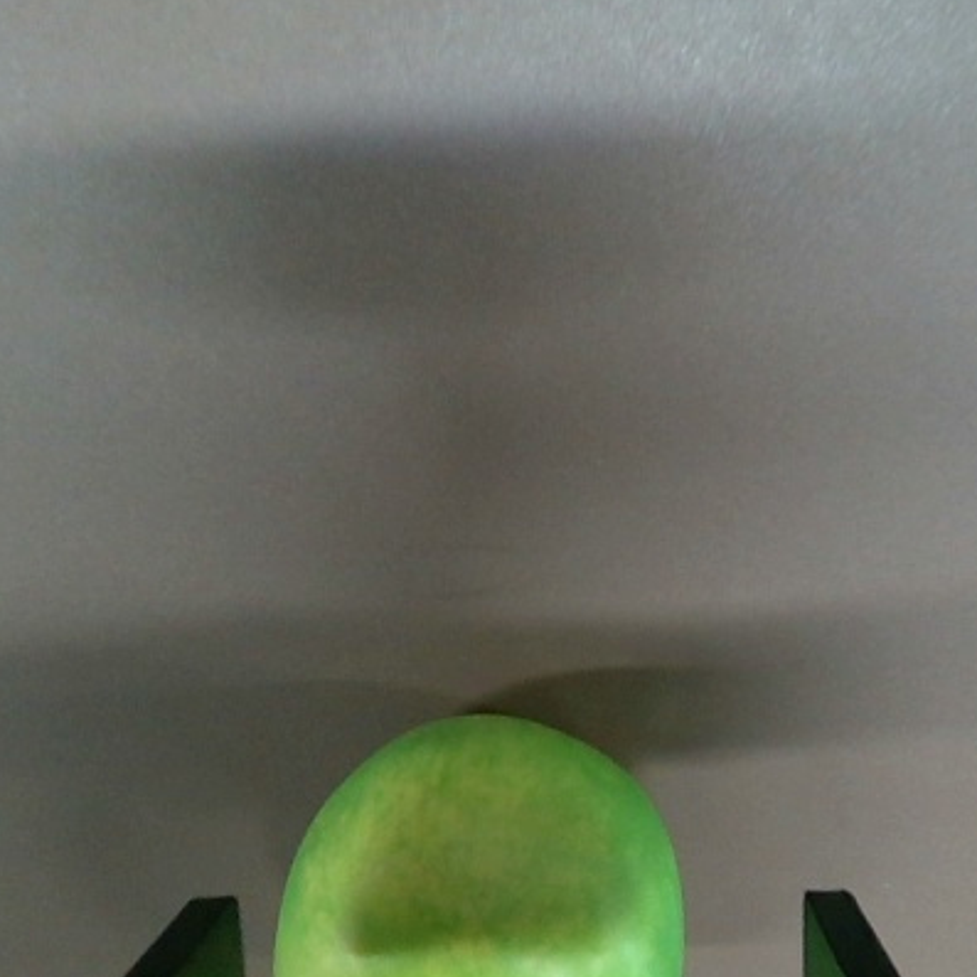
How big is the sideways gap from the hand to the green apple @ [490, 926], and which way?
6 mm to the left
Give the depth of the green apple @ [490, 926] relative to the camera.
roughly 166 mm
